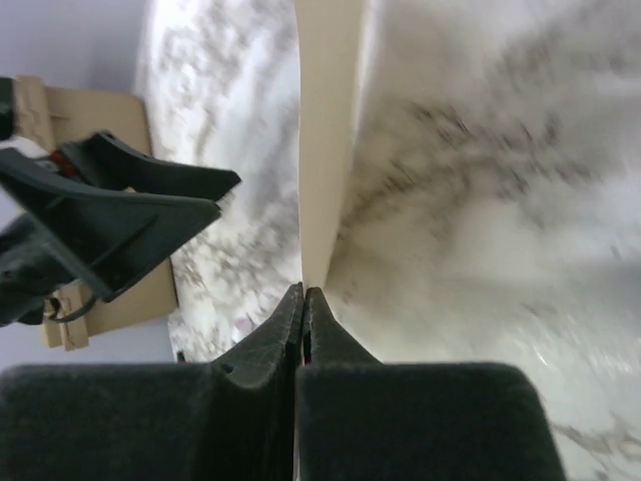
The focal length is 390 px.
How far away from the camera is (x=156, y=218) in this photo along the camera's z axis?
233 mm

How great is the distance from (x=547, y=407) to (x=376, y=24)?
0.204 metres

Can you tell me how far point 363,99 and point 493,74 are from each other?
8.5 cm

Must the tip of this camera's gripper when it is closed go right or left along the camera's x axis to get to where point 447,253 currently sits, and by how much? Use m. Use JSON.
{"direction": "right", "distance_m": 0.067}

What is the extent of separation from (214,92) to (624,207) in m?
0.398

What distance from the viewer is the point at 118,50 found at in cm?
72.1

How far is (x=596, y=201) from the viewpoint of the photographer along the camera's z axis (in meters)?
0.137

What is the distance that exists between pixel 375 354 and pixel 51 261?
0.747 feet

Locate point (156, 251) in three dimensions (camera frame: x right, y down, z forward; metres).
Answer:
(-0.102, 0.005, 0.238)

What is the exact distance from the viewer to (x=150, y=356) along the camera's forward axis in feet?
2.957

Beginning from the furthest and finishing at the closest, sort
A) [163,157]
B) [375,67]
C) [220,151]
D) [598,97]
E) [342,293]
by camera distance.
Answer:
[163,157]
[220,151]
[342,293]
[375,67]
[598,97]

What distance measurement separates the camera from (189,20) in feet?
1.509

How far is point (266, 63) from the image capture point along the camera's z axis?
0.319 meters

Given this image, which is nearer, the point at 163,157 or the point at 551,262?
the point at 551,262

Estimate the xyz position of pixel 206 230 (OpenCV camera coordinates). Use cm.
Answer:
(-15.5, -1.6, 52.2)

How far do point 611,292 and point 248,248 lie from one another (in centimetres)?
32.5

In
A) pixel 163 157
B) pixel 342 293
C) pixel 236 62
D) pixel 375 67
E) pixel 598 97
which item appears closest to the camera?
pixel 598 97

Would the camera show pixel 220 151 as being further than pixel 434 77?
Yes

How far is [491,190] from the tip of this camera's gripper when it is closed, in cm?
9.2

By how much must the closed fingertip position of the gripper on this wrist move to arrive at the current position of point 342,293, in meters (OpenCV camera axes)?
(0.019, 0.016, 0.129)

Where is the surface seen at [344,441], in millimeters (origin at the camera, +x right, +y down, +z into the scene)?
(2, 15, 30)

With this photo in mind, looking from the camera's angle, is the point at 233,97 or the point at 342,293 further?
the point at 233,97

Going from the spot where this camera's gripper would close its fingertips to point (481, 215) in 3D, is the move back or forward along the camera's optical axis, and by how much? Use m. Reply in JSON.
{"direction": "forward", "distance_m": 0.027}

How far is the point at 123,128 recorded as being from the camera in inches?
27.45

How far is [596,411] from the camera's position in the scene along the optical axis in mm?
147

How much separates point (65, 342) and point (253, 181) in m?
0.469

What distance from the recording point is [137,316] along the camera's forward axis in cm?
68.9
